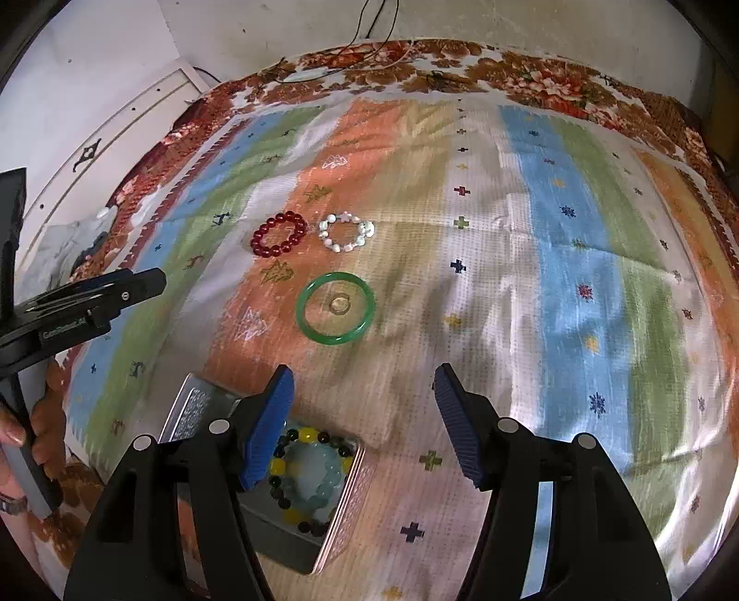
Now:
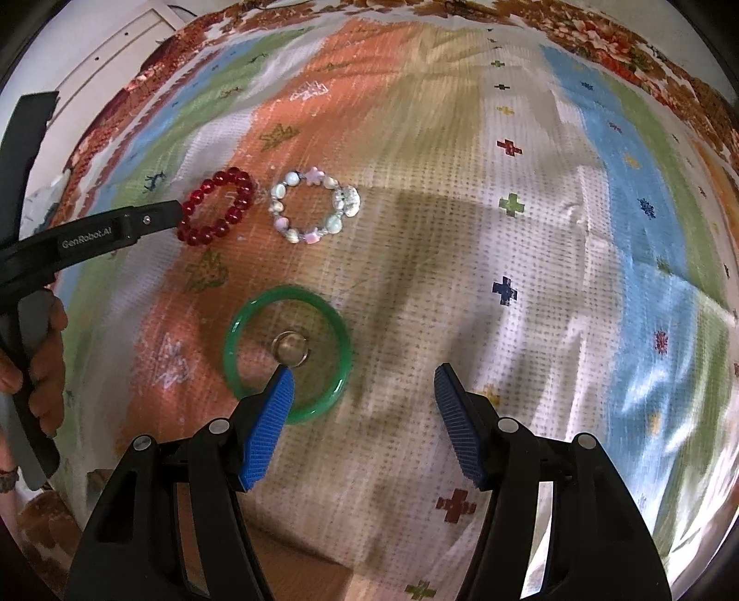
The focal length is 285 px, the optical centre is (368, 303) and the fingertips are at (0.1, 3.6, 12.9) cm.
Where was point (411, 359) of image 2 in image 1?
[408, 303]
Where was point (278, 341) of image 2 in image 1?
[330, 302]
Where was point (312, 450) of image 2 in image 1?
[352, 358]
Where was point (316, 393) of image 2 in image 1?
[353, 328]
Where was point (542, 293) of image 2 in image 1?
[482, 267]
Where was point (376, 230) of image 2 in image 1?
[384, 243]
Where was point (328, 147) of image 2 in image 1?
[351, 199]
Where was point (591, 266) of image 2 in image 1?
[515, 250]
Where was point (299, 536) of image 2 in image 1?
[340, 425]
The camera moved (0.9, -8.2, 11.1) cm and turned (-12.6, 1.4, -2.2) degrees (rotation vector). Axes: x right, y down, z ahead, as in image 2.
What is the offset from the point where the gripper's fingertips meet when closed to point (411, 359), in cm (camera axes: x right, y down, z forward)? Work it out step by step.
Same point in image 1: (408, 303)
Lens distortion: small
Corrected for the turn = (408, 303) rotated by (12.6, -1.4, 2.2) degrees = (403, 241)
Parallax in y = 241 − 359 = -118 px
Pixels from centre = 241 − 303 = -62 px
Depth = (focal length × move down − pixels from centre × move ahead) / parallax = (285 × (-8.2) − (-62) × 11.1) / (-118) = (-2337 − (-688.2)) / (-118) = -1648.8 / (-118) = 14.0 cm
Right of the camera = (x − centre x) × depth / focal length = (411 − 368) × 14.0 / 285 = 2.1 cm
Down from the camera = (y − centre y) × depth / focal length = (359 − 303) × 14.0 / 285 = 2.8 cm
From the fingertips = (right, down, depth) − fingertips = (2.1, 2.8, 14.0) − (0.1, 3.6, 12.9) = (2.0, -0.8, 1.1) cm
Between the fingers? maybe
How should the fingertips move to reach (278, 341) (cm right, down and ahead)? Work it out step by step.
Same point in image 1: (330, 302)
Lens distortion: small
Corrected for the turn = (330, 302) rotated by (12.6, -1.4, 2.2) degrees = (323, 236)
Parallax in y = 236 − 341 = -105 px
Pixels from centre = 236 − 303 = -67 px
Depth = (focal length × move down − pixels from centre × move ahead) / parallax = (285 × (-8.2) − (-67) × 11.1) / (-105) = (-2337 − (-743.7)) / (-105) = -1593.3 / (-105) = 15.2 cm
Right of the camera ≈ -5.0 cm
Down from the camera ≈ 2.1 cm
From the fingertips = (right, down, depth) − fingertips = (-5.0, 2.1, 15.2) − (0.1, 3.6, 12.9) = (-5.1, -1.5, 2.3) cm
Between the fingers? no
